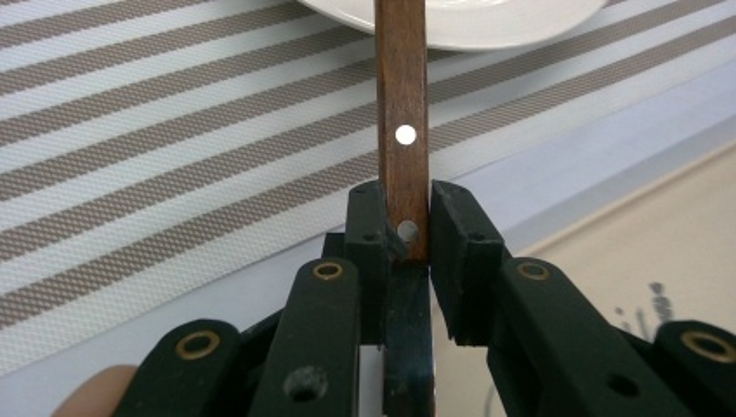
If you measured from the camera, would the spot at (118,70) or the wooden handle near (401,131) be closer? the wooden handle near (401,131)
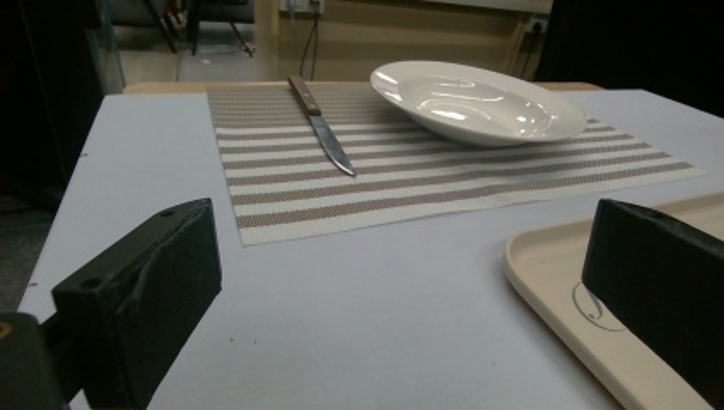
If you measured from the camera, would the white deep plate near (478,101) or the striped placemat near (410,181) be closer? the striped placemat
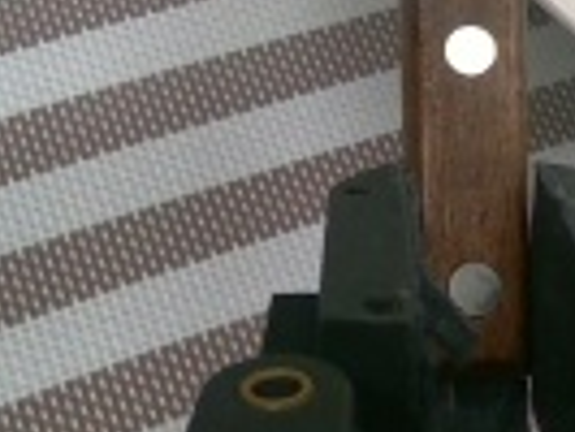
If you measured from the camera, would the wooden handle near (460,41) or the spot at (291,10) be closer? the wooden handle near (460,41)
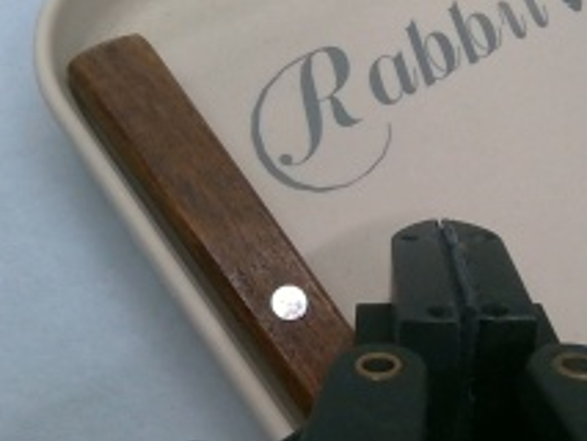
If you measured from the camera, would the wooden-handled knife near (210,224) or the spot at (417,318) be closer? the spot at (417,318)
